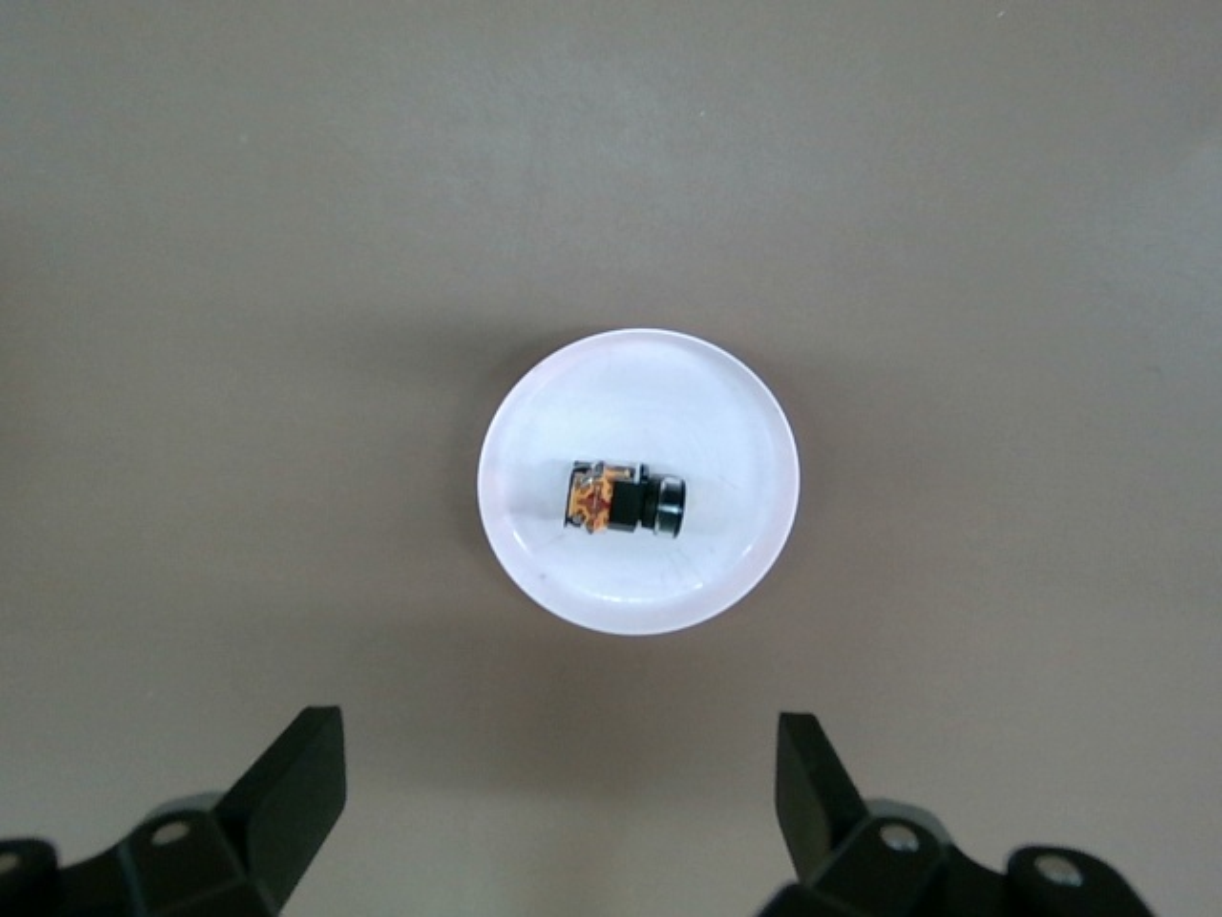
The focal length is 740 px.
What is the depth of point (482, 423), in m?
0.432
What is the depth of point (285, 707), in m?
0.479
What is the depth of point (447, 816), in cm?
50.4
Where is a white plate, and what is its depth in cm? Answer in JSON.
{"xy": [659, 400], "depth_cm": 43.0}
